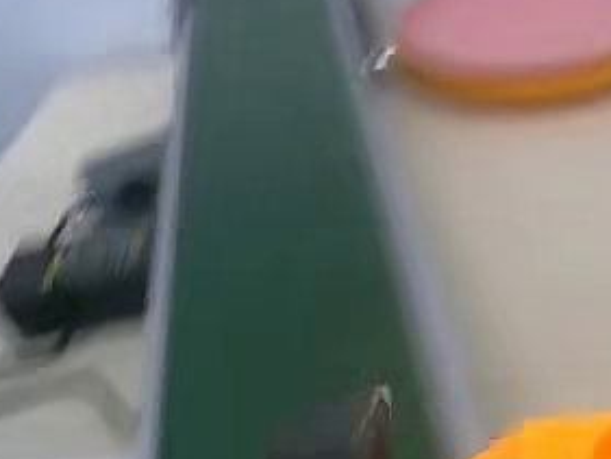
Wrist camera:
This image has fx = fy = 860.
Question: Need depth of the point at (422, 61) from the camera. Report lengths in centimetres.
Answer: 56cm.

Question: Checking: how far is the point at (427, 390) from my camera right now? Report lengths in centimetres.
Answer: 25cm.

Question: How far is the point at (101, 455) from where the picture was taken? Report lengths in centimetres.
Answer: 38cm.

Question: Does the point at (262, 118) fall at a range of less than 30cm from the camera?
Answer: No.

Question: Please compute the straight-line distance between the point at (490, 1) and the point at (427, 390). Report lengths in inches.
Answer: 17in.

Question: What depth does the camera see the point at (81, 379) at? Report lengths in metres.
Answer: 0.43m.

